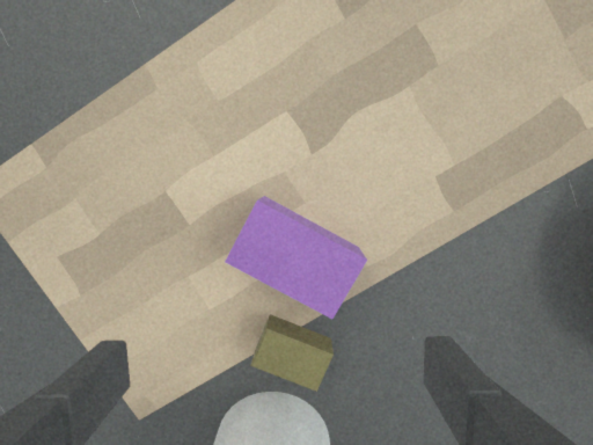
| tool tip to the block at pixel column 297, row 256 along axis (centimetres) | 9.3 |
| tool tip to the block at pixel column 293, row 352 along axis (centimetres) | 10.4 |
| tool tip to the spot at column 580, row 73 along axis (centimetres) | 12.6 |
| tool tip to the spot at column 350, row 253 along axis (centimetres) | 9.3 |
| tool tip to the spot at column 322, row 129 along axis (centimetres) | 12.9 |
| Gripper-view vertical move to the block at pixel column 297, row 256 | up |
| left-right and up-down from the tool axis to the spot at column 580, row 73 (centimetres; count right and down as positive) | +18.9, -12.8 |
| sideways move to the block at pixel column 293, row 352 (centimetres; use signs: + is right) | +0.4 |
